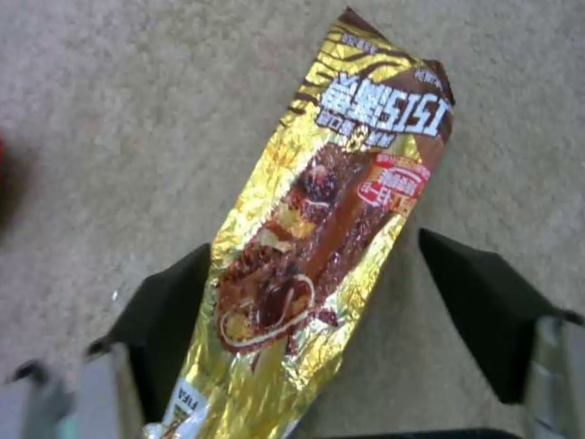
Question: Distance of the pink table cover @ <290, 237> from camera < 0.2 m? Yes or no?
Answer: pink table cover not visible

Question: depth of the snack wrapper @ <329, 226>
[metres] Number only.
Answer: 0.130

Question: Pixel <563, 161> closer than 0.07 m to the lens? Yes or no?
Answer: no

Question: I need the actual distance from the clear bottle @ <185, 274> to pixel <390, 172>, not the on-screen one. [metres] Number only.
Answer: no clear bottle in view

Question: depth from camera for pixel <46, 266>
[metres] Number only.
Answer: 0.162

